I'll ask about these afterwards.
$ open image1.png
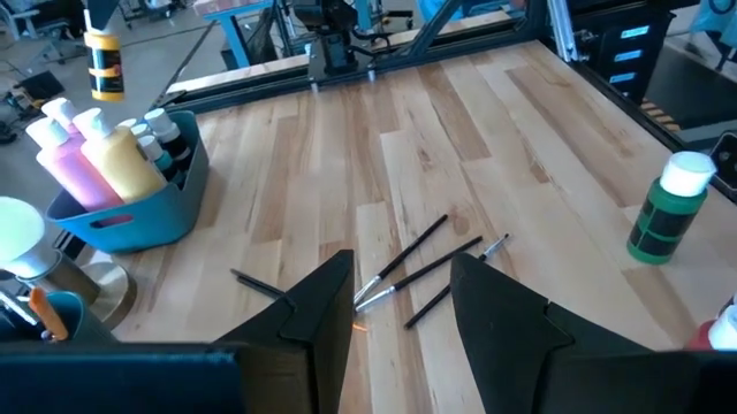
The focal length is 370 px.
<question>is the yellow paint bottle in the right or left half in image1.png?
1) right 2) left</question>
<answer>2</answer>
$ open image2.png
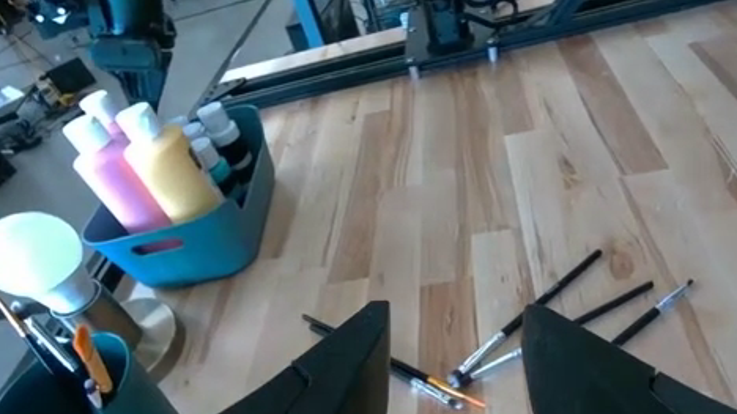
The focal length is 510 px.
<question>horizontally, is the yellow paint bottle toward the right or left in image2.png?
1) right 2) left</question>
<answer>2</answer>
